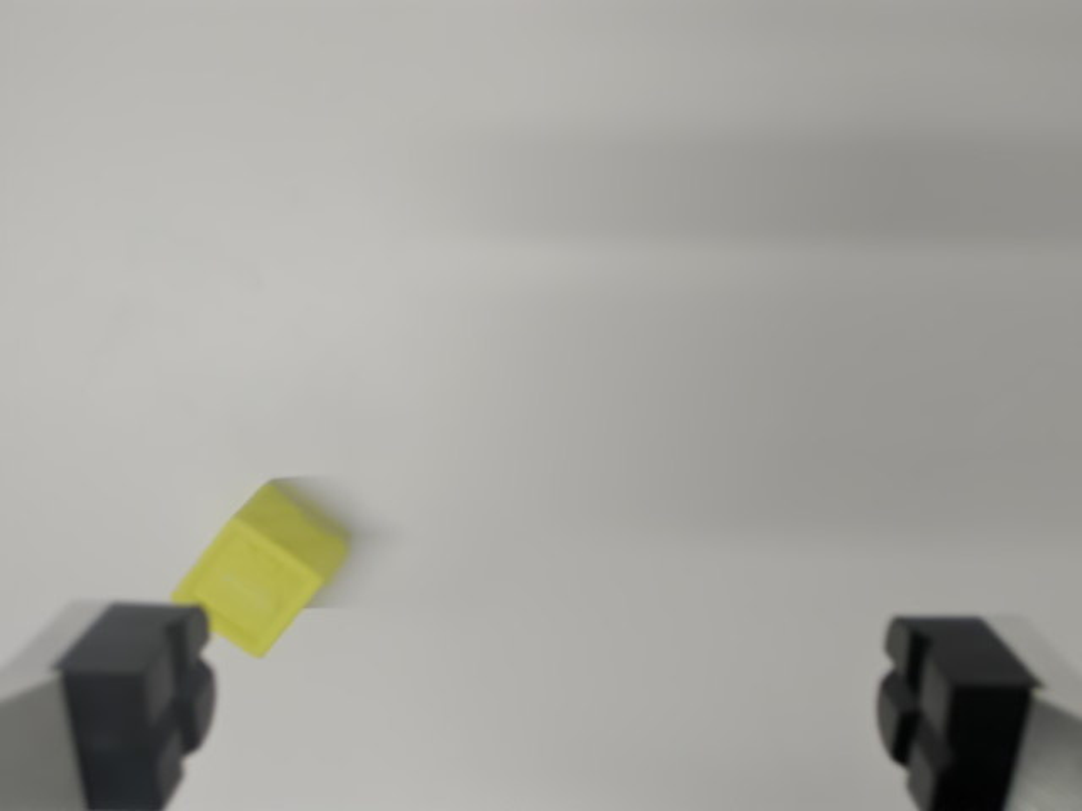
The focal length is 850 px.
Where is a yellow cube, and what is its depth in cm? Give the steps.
Position in the image: (262, 566)
Edges: (217, 632), (317, 502)
Size in pixels = sqrt((317 - 217)^2 + (632 - 502)^2) = 164 px
Real size: about 8.3 cm
Distance from the camera = focal length * real size / size in pixels = 850 * 8.3 / 164 = 43.0 cm
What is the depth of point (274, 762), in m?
0.50
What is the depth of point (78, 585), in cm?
47.4
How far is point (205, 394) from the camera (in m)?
0.45
